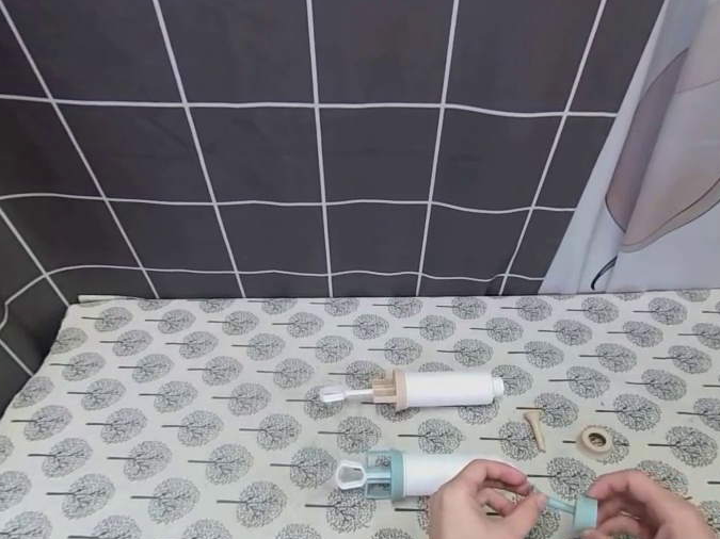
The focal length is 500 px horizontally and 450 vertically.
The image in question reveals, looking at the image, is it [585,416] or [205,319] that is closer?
[585,416]

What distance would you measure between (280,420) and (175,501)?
0.136 metres

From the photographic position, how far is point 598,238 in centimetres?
64.2

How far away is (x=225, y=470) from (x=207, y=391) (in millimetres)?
114

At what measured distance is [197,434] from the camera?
54.4 centimetres

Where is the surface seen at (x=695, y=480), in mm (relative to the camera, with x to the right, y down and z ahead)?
(339, 236, 468)

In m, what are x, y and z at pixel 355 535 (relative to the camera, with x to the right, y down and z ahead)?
(-0.005, 0.281, 0.452)

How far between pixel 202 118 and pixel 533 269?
452 millimetres

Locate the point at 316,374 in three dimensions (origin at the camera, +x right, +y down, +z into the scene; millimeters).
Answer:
(-53, 143, 604)

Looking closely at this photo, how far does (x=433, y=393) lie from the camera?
568 mm

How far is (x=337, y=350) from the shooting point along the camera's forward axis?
634mm

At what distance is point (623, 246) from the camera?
63.3 cm

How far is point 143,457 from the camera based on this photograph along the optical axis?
0.526 m

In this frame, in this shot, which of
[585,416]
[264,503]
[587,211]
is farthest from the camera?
[587,211]

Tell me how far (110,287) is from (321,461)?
15.94 inches

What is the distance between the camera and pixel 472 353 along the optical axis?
61.8 centimetres

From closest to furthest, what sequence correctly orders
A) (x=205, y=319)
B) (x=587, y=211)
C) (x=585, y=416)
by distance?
(x=585, y=416), (x=587, y=211), (x=205, y=319)

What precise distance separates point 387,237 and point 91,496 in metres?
0.450

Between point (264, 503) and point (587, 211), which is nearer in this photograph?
point (264, 503)

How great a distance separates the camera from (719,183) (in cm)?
55.6

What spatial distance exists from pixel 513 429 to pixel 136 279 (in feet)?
1.749

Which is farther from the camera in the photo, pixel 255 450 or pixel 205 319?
pixel 205 319

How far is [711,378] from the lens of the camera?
0.565 meters
